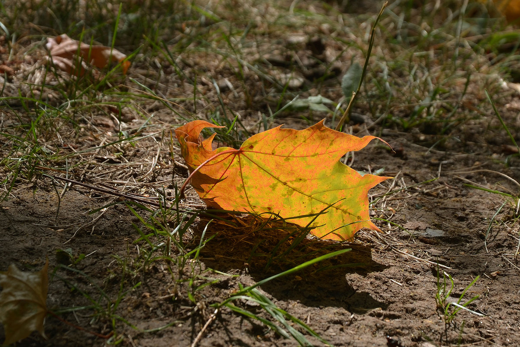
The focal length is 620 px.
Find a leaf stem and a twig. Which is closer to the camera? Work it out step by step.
Leaf stem: pixel (202, 165), depth ~ 39.0 cm
Twig: pixel (109, 191), depth ~ 43.4 cm
Comparison: 39.0 < 43.4
Answer: leaf stem
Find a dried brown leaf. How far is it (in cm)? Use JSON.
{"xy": [86, 54], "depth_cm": 59.7}
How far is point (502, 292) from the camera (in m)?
0.413
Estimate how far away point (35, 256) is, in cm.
38.0
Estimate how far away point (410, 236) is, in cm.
45.8
